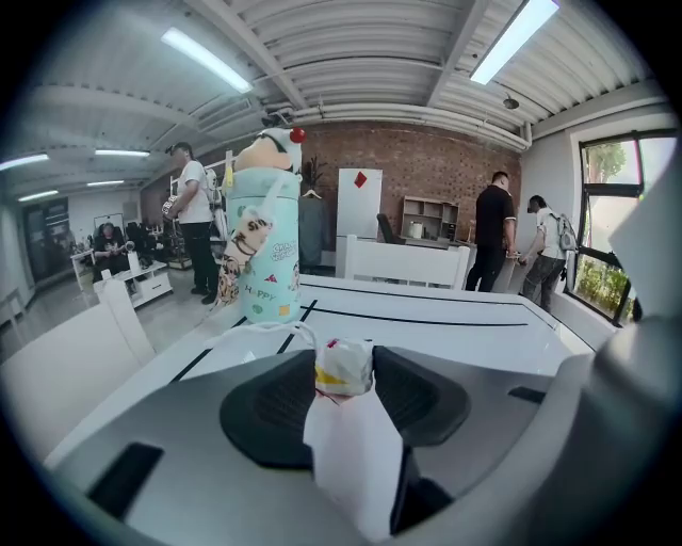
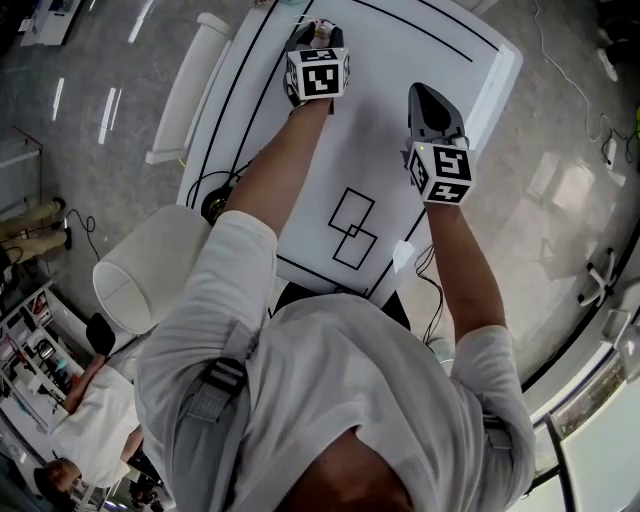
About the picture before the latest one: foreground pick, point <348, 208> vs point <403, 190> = point <348, 208>
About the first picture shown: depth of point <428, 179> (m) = 2.1
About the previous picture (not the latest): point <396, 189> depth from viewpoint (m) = 2.3
